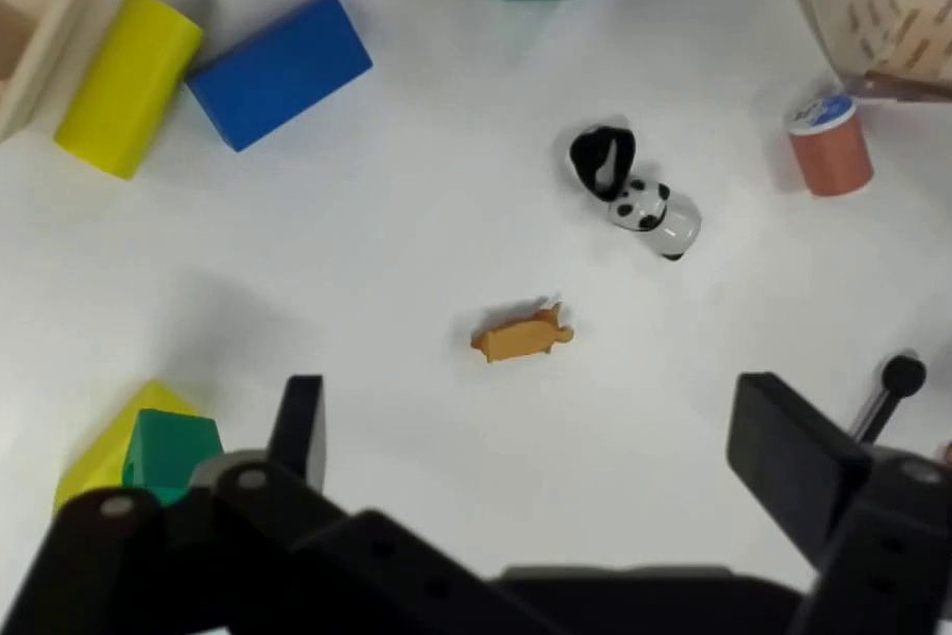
**How big is the yellow cylinder along its longest side (centimetres)?**
6

**The blue block located at (279, 72) — depth (centimetres)?**
27

**Distance of the green block located at (171, 448) from the lens (centimetres)?**
26

